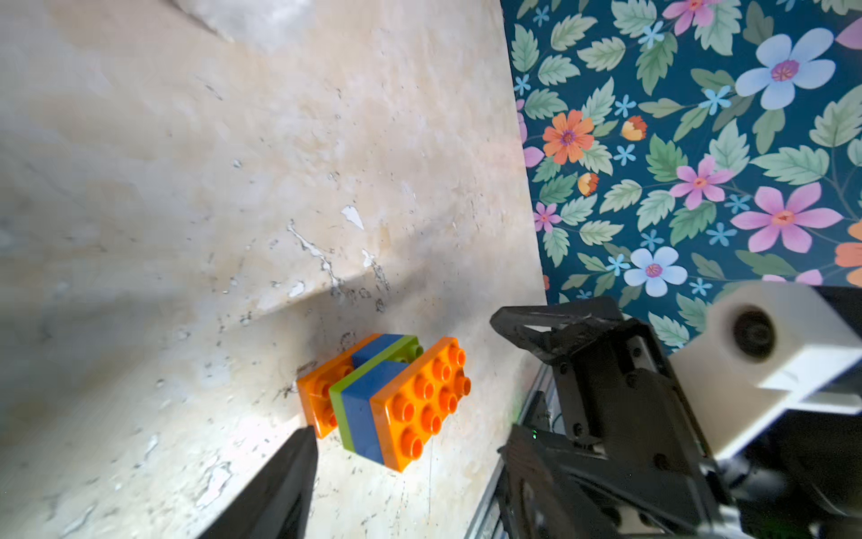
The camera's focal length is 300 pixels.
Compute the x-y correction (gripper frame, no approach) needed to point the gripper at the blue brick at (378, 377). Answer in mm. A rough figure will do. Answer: left: 19 and down: 21
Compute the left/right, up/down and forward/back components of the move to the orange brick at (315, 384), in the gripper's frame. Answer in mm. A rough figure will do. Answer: left: 54, down: 36 and forward: 57
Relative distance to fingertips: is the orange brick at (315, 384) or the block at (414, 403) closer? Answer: block
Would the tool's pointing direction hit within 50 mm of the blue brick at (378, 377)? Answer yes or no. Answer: Yes.
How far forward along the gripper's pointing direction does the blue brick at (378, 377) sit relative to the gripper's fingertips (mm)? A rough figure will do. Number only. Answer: 47
